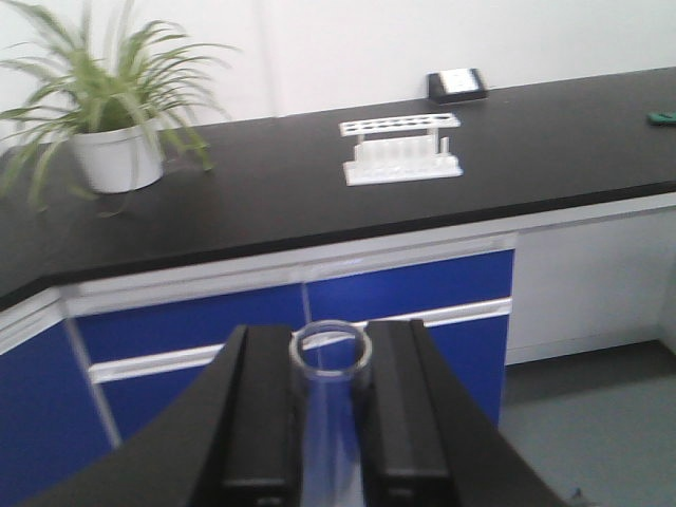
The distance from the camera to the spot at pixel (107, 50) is 1.31 meters.
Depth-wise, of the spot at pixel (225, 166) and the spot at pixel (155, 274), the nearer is the spot at pixel (155, 274).
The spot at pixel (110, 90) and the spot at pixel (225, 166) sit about 0.27 meters from each other.
